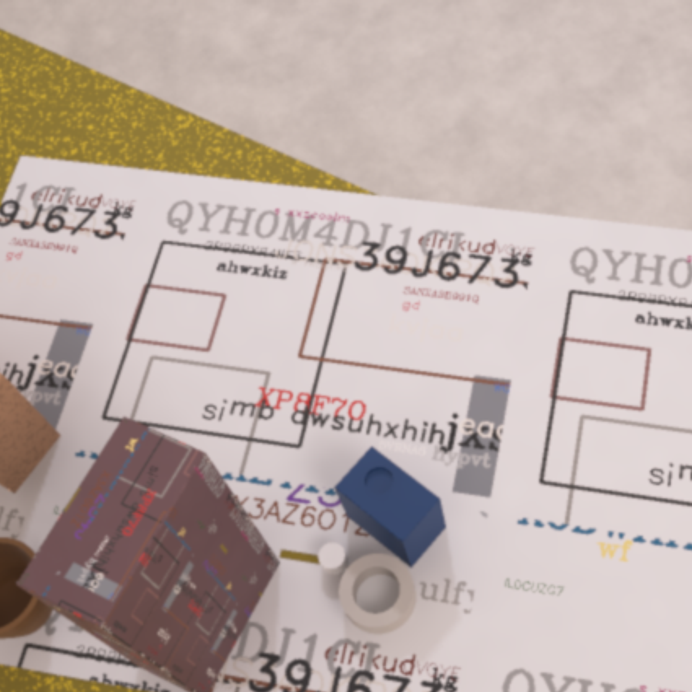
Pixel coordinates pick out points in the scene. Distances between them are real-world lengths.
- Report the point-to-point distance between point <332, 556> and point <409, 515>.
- approximately 2.8 inches
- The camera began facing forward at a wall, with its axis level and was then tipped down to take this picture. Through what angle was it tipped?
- approximately 61 deg
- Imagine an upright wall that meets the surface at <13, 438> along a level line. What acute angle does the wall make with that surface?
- approximately 0 deg
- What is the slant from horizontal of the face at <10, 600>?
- approximately 0 deg
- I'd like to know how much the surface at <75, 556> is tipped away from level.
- approximately 0 deg
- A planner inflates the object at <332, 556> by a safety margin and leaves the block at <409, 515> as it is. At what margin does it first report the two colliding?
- approximately 0.8 inches
